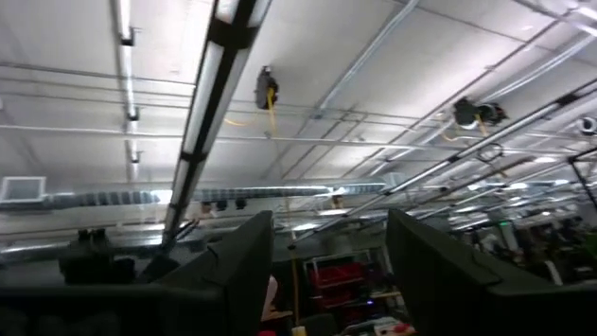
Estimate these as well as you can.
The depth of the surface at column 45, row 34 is 1.83m.
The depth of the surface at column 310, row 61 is 2.38m.
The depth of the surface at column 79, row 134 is 2.59m.
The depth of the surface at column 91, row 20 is 1.80m.
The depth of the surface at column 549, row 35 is 2.50m.
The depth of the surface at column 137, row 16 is 1.81m.
